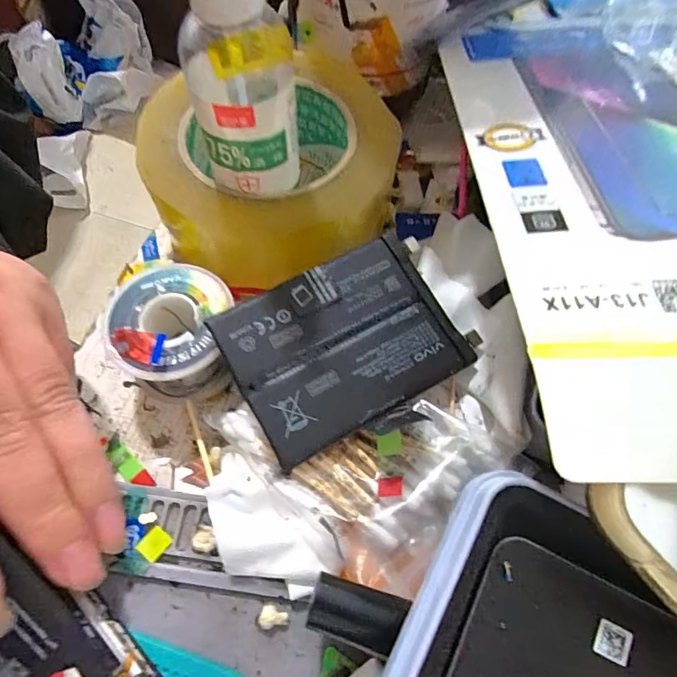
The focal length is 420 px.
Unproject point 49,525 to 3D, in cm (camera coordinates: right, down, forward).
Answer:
(-8.9, 5.8, 12.0)

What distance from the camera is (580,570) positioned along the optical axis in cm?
11.1

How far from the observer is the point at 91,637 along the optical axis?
12.4 centimetres

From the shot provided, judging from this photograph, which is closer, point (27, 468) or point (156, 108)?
point (27, 468)

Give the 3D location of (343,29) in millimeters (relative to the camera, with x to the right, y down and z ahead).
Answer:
(2, -149, 215)

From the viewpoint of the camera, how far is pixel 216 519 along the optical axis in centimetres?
14.4

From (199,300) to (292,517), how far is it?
0.095 m

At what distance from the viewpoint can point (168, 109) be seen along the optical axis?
0.663 feet

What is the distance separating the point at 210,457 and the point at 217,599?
0.052 meters

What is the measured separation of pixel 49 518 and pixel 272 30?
0.170 metres

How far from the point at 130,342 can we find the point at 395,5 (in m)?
0.196

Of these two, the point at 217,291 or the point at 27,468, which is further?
the point at 217,291

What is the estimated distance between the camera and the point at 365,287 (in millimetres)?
170

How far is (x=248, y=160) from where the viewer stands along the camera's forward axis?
169mm

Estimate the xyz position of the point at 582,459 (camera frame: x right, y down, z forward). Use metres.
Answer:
(0.055, 0.028, 0.096)

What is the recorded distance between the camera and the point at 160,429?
7.00 inches

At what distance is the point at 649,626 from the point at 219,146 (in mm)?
204

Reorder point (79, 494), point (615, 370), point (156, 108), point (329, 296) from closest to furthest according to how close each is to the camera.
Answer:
point (615, 370) < point (79, 494) < point (329, 296) < point (156, 108)

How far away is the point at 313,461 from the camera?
0.151 meters

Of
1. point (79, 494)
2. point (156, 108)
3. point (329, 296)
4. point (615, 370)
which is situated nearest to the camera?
point (615, 370)

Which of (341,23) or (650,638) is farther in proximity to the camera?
(341,23)

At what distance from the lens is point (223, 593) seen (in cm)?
14.3

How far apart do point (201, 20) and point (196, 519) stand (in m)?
0.170
